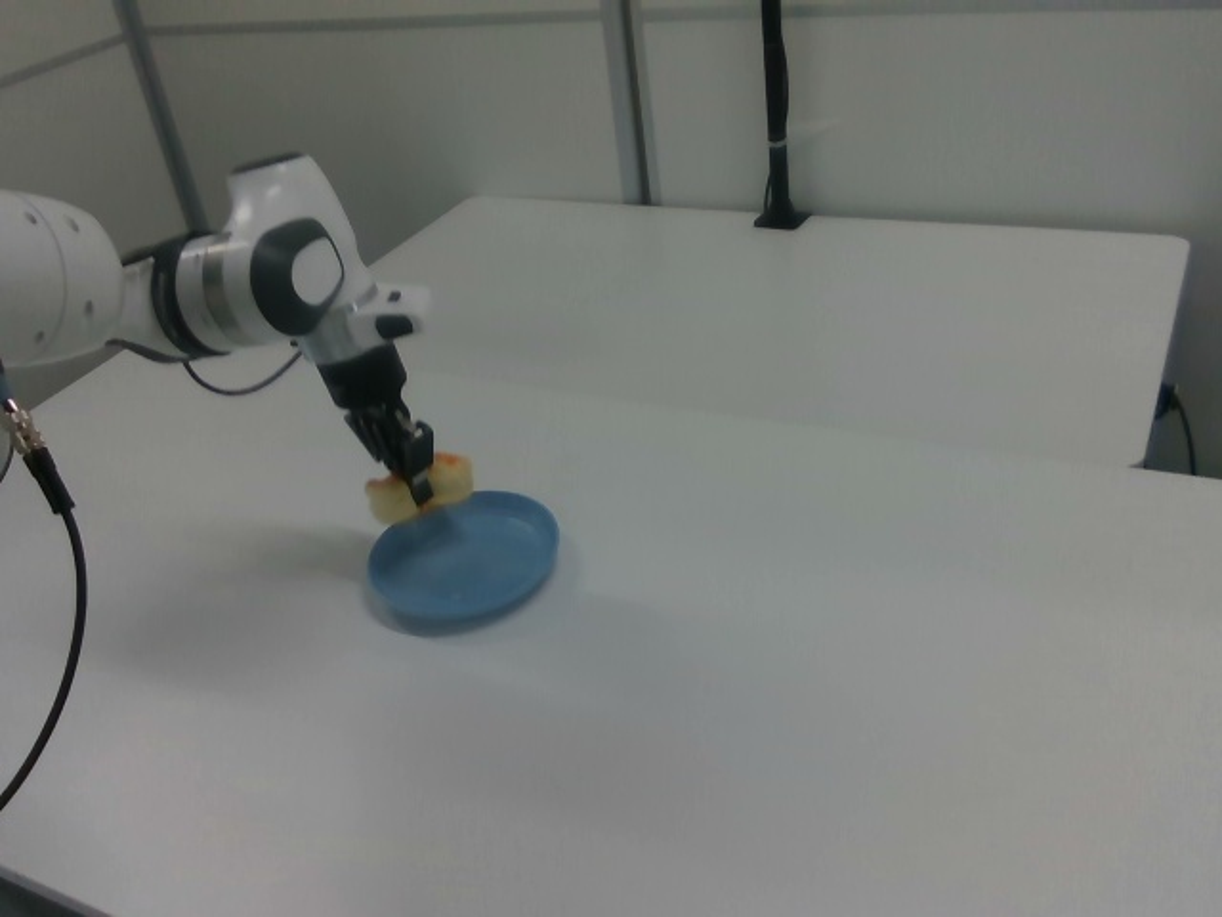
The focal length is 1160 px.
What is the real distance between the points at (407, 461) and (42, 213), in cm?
45.7
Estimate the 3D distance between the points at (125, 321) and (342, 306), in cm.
18.7
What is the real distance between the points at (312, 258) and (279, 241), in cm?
3.0
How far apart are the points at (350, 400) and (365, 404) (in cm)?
1.5
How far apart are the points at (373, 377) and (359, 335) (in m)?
0.048
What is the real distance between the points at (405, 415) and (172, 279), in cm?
25.1
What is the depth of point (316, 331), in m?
1.047
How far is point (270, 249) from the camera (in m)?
0.938
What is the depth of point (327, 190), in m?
1.022
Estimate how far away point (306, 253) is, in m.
0.957
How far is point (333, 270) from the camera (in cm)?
99.0
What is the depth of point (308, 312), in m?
0.960
